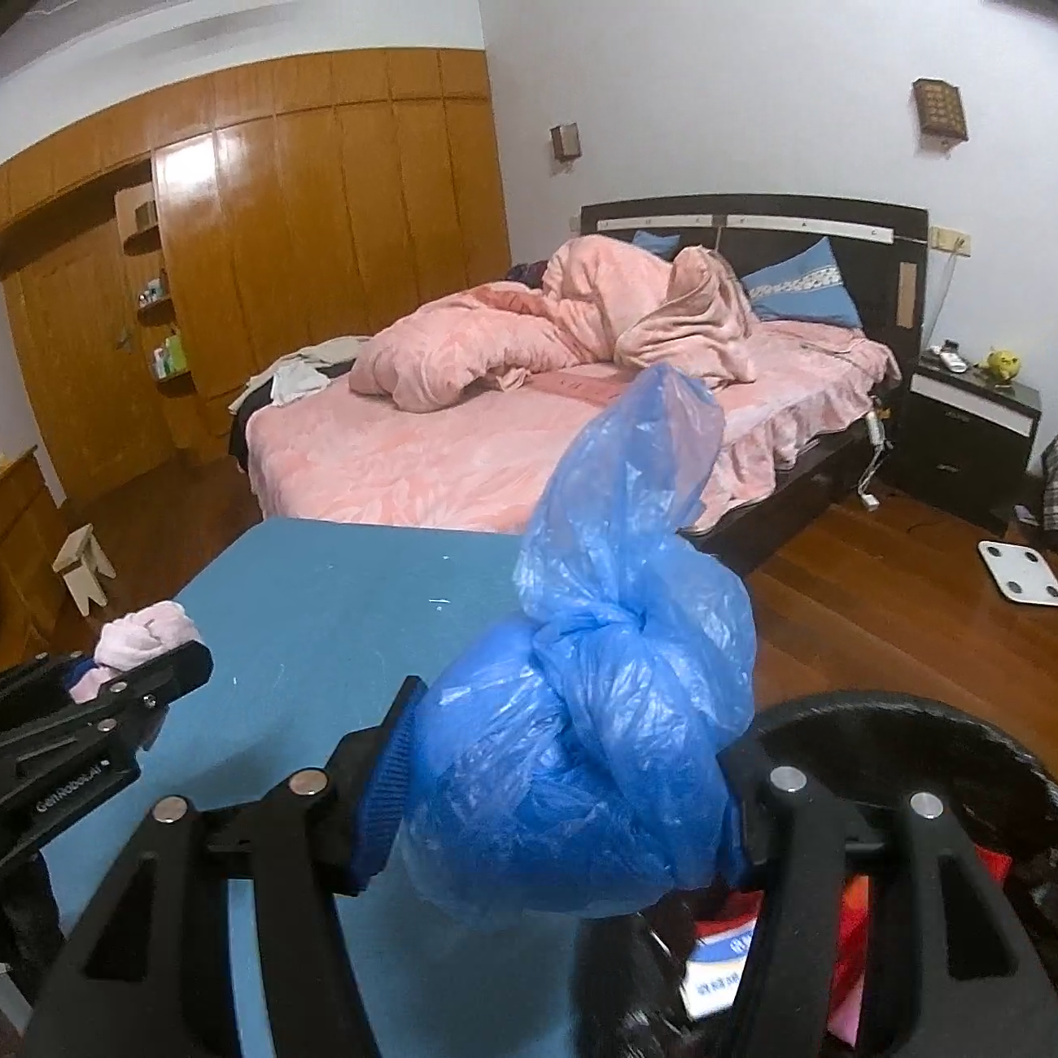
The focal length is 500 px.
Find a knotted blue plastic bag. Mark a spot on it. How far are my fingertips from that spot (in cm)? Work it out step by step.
Where the fingertips would meet: pixel (551, 693), depth: about 12.9 cm
Knotted blue plastic bag: pixel (566, 780), depth: about 8.1 cm
Ahead = object depth - fingertip depth = 8.1 - 12.9 = -4.8 cm
Right of the fingertips: about 0.2 cm
Down from the fingertips: about 0.3 cm
Total distance = sqrt(ahead^2 + right^2 + down^2) = sqrt((-4.8)^2 + 0.2^2 + 0.3^2) = 4.8 cm
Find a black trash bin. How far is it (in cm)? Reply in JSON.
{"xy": [873, 747], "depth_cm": 28.2}
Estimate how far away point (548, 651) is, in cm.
9.0
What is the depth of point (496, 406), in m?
1.029
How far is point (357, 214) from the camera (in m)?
2.447
